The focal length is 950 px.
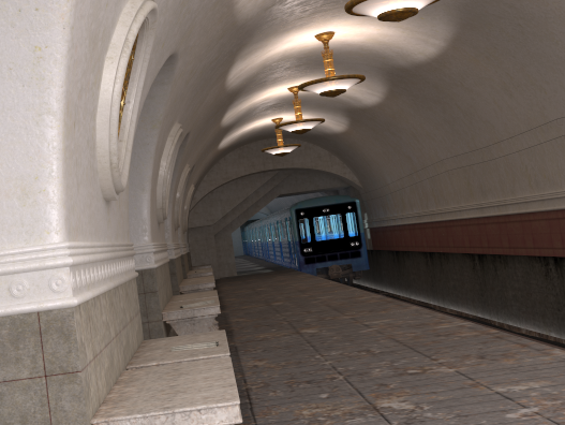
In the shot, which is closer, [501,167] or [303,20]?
[303,20]

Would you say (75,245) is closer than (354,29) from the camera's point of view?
Yes

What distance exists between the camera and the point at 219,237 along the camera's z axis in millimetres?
30780

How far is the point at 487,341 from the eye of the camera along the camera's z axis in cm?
839

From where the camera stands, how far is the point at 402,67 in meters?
16.0

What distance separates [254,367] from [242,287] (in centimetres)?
1445

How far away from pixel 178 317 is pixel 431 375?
11.6ft

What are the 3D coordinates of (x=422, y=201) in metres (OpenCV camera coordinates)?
(3.18, -0.26, 21.97)

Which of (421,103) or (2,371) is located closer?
(2,371)

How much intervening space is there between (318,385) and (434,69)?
913 cm

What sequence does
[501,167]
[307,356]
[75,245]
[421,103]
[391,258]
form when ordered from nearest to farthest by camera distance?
[75,245] < [307,356] < [501,167] < [421,103] < [391,258]

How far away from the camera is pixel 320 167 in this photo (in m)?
28.6

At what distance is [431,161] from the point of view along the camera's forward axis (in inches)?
785

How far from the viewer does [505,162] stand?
51.4 feet

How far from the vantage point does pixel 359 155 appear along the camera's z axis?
1019 inches

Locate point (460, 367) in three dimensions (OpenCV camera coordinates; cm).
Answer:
(130, 114, 720)

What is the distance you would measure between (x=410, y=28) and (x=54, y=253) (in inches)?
420

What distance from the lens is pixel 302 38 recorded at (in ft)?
46.3

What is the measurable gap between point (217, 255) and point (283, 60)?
51.9 feet

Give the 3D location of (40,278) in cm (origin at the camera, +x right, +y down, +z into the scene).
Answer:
(-97, 27, 376)

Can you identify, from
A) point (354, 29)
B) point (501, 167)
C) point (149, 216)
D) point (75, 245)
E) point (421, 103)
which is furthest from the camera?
point (421, 103)

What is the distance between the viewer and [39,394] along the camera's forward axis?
3744 mm

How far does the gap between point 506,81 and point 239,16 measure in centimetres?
493
